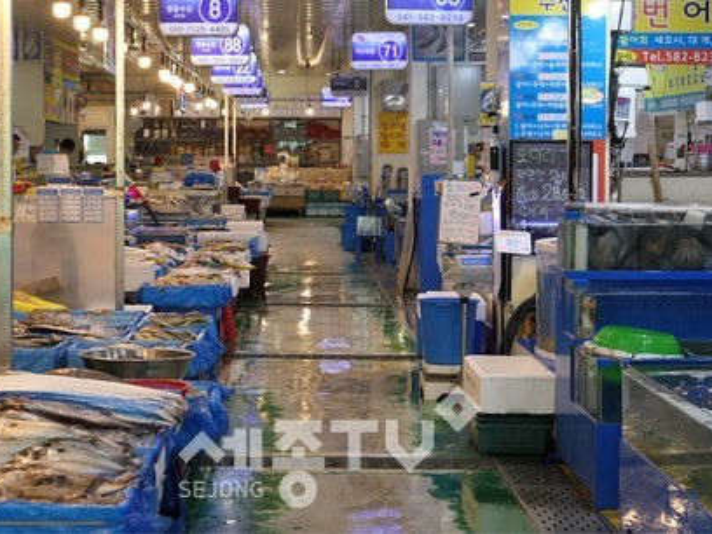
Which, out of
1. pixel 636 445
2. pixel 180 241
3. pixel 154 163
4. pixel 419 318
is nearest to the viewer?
pixel 636 445

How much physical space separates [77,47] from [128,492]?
23.4 meters

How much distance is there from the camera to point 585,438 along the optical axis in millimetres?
6377

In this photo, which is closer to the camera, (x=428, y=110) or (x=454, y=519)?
(x=454, y=519)

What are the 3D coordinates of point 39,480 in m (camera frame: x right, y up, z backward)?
(-0.97, -0.65, -3.69)

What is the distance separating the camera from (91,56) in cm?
2716

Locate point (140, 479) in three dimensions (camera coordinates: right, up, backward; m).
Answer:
(-0.68, -0.67, -3.83)

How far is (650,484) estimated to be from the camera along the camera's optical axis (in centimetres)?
441

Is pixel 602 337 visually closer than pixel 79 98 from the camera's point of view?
Yes

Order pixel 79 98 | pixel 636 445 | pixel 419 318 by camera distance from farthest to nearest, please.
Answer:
pixel 79 98
pixel 419 318
pixel 636 445

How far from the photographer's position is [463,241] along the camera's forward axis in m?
10.2

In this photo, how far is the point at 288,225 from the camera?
3032 centimetres

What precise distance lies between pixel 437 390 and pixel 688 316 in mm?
2892

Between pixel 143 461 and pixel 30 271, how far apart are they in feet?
17.1

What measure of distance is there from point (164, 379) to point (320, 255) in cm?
1608

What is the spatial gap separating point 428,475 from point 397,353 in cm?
434

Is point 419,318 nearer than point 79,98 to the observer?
Yes

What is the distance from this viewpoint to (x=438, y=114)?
18.1 metres

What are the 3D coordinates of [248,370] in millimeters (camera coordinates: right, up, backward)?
(-902, -873, -10213)

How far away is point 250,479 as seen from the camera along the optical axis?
670 cm

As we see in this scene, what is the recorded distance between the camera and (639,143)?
19366 millimetres

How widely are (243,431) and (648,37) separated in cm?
630

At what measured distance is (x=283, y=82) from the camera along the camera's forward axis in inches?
1597
